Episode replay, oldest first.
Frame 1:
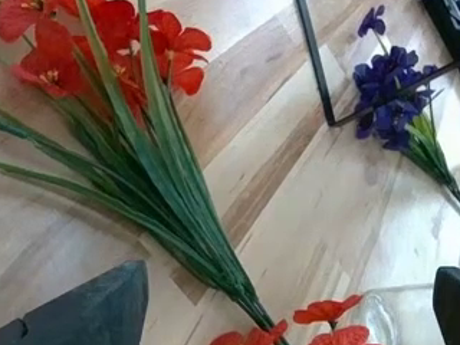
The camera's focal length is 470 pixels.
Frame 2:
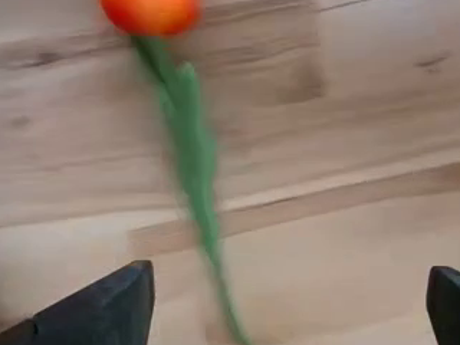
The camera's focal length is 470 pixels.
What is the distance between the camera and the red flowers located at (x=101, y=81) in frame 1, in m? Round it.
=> 0.20 metres
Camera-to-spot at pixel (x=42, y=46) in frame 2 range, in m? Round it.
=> 0.18 metres
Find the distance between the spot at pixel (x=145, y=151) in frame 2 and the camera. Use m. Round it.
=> 0.20 metres
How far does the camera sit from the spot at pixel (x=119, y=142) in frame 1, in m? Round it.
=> 0.21 metres
